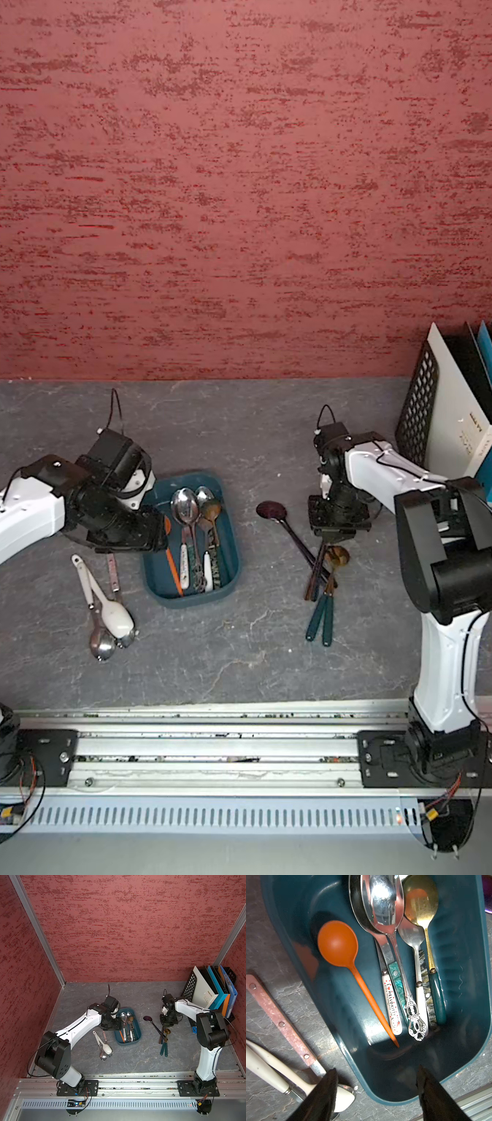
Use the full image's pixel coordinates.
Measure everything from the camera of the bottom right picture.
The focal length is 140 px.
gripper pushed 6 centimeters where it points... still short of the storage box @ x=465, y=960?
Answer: yep
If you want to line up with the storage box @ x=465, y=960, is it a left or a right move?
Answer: right
